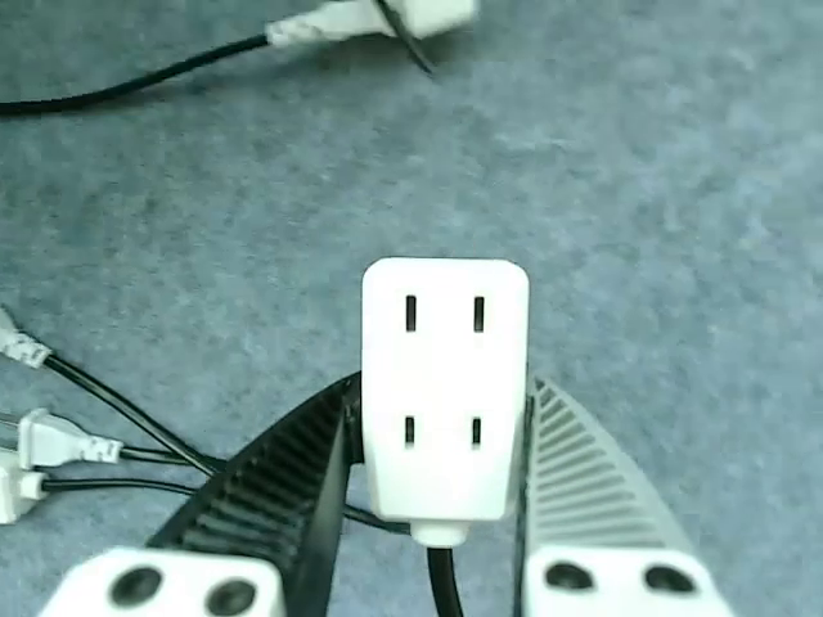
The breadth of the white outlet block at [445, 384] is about 33 mm.
